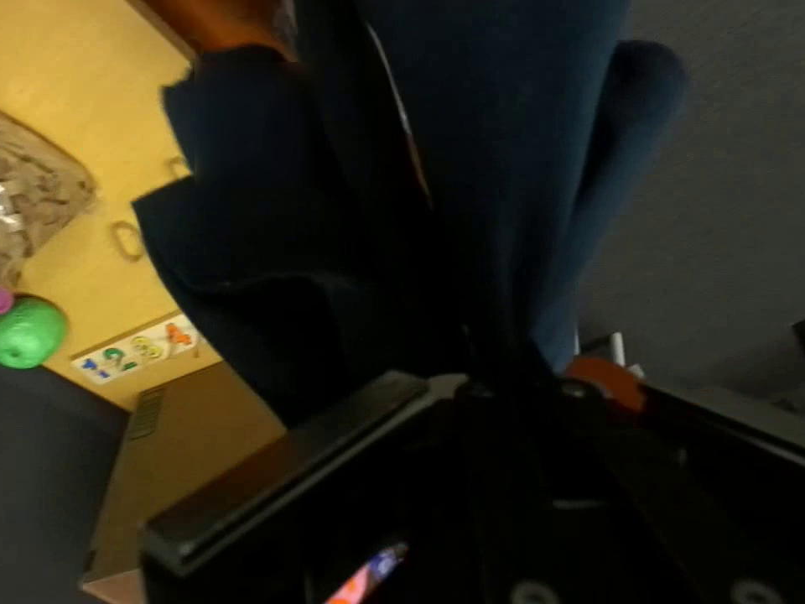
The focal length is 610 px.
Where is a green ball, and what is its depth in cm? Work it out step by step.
Location: (28, 330)
Endpoints: (8, 311), (45, 359)
Size in pixels = √((45 − 8)² + (359 − 311)²) = 61 px
Physical size ≈ 6.6 cm
Depth = focal length × physical size / size in pixels = 610 × 6.6 / 61 = 66.0 cm
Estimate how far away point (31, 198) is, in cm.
53.2
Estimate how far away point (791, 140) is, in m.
1.47
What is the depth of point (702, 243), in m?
1.68
